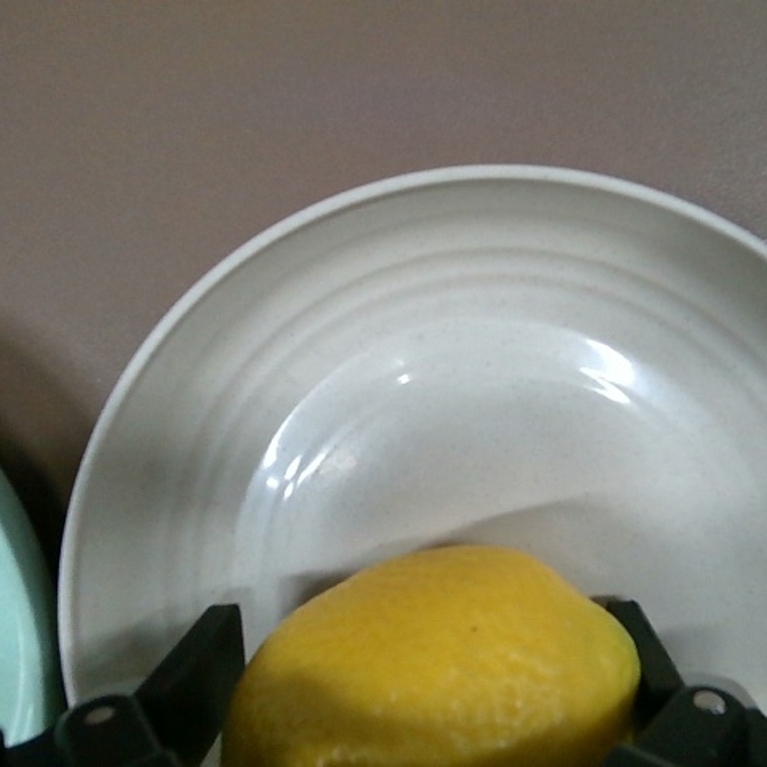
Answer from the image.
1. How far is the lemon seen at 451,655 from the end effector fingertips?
Around 58 mm, I'd say.
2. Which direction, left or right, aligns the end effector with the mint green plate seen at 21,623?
My answer: left.
